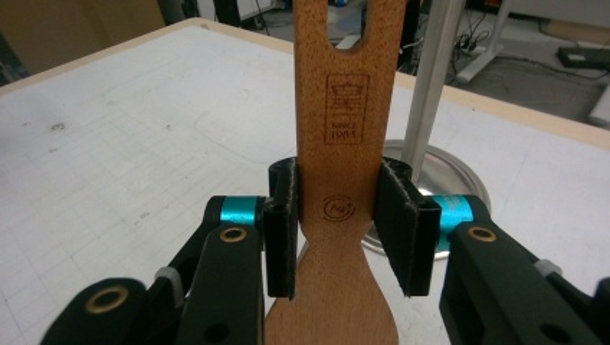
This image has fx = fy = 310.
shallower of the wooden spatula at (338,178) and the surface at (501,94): the wooden spatula at (338,178)
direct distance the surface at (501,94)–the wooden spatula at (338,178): 178cm
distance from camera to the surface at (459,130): 35cm
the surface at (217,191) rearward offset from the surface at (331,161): 22cm
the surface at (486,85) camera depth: 160cm
